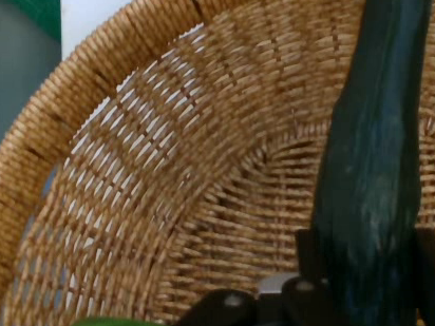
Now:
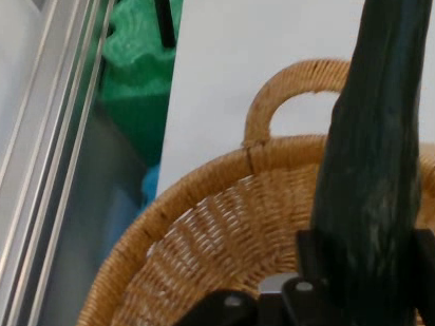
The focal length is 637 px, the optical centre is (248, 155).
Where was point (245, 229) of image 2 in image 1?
[207, 116]
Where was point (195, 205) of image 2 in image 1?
[114, 90]
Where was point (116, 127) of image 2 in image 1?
[15, 7]
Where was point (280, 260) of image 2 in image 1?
[270, 157]
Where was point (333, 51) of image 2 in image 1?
out of view
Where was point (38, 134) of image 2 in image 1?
out of view
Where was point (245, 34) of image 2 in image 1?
out of view
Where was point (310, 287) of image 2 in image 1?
on the gripper
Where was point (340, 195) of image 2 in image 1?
moved
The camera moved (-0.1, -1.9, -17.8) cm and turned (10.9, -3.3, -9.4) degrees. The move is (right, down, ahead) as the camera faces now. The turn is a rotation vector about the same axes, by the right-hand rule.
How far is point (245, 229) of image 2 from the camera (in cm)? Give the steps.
Match in image 1: (207, 116)
Lens distortion: small
Corrected for the turn = (207, 116) rotated by (-10.9, 3.3, 9.4) degrees = (241, 234)
Disparity in y = 234 - 229 = 5 px, too small to triangulate
Estimated depth ~ 45.0 cm
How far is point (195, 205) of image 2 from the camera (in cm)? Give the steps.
Match in image 1: (114, 90)
Lens distortion: small
Corrected for the turn = (114, 90) rotated by (-10.9, 3.3, 9.4) degrees = (155, 193)
Disparity in x = 155 - 195 = -40 px
Pixels from centre = 155 - 248 = -93 px
Depth = (focal length * move right - pixels from centre * move ahead) / disparity = (637 * (-0.1) - (-93) * (-17.8)) / (-40) = (-63.7 - 1655.4) / (-40) = -1719.1 / (-40) = 43.0 cm
